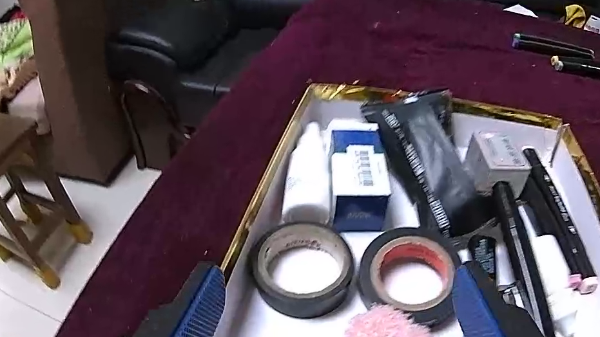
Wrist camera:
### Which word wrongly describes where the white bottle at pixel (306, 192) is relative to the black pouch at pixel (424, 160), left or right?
Right

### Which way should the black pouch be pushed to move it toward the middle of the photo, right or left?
Left

